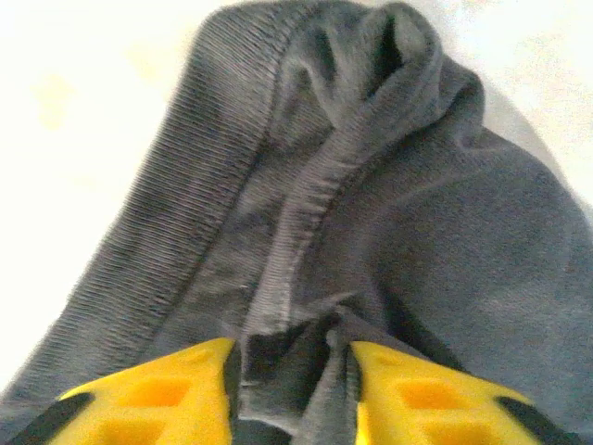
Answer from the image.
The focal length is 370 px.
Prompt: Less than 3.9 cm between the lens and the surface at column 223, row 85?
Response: No.

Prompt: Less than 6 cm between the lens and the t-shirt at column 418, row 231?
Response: No.

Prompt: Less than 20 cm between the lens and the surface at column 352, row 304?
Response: Yes.

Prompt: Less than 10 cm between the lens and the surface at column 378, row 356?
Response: Yes.

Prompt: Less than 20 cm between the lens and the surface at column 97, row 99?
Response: Yes.

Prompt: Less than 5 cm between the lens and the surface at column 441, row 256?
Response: No.

